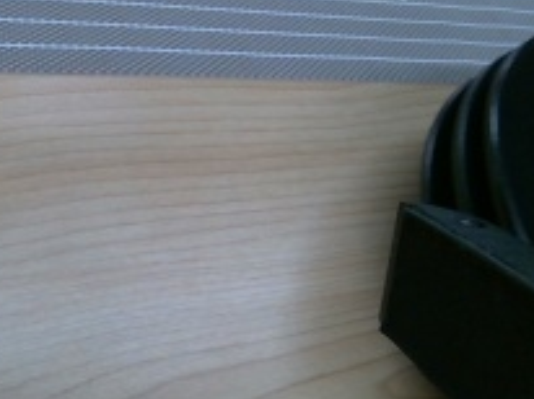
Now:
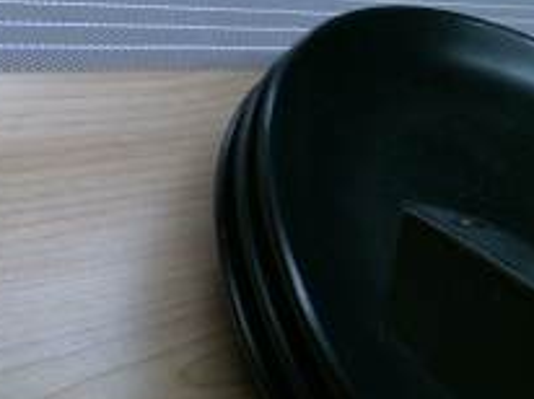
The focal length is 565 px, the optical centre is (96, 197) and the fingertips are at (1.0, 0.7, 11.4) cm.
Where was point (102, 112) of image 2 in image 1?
[280, 120]
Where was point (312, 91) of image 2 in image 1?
[522, 107]
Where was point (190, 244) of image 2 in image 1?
[379, 257]
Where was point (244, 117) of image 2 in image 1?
[455, 126]
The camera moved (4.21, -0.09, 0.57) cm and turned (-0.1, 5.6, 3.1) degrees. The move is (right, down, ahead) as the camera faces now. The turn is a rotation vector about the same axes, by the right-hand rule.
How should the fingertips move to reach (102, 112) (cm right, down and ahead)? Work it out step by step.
In image 1: (280, 120)
Lens distortion: small
Without the rotation = (280, 120) rotated by (0.1, -5.6, -3.1) degrees = (216, 113)
Shift in x = 216 - 102 = 114 px
Pixels from centre = 216 - 96 = 120 px
Depth = (focal length * move right - pixels from centre * move ahead) / shift = (565 * 4.21 - 120 * 0.57) / 114 = (2378.65 - 68.4) / 114 = 2310.25 / 114 = 20.3 cm
Right of the camera = (x - centre x) * depth / focal length = (102 - 96) * 20.3 / 565 = 0.2 cm
Down from the camera = (y - centre y) * depth / focal length = (112 - 197) * 20.3 / 565 = -3.1 cm
Offset = (right, down, depth) - fingertips = (0.2, -3.1, 20.3) - (1.0, 0.7, 11.4) = (-0.8, -3.8, 8.9) cm
Would closing now pinch that exact spot? no
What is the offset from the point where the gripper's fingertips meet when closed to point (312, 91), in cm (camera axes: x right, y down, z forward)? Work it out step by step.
In image 1: (522, 107)
Lens distortion: small
Without the rotation = (522, 107) rotated by (0.1, -5.6, -3.1) degrees = (436, 92)
Shift in x = 436 - 312 = 124 px
Pixels from centre = 436 - 96 = 340 px
Depth = (focal length * move right - pixels from centre * move ahead) / shift = (565 * 4.21 - 340 * 0.57) / 124 = (2378.65 - 193.8) / 124 = 2184.85 / 124 = 17.6 cm
Right of the camera = (x - centre x) * depth / focal length = (312 - 96) * 17.6 / 565 = 6.7 cm
Down from the camera = (y - centre y) * depth / focal length = (91 - 197) * 17.6 / 565 = -3.3 cm
Offset = (right, down, depth) - fingertips = (6.7, -3.3, 17.6) - (1.0, 0.7, 11.4) = (5.7, -4.0, 6.2) cm
Would closing now pinch that exact spot? no
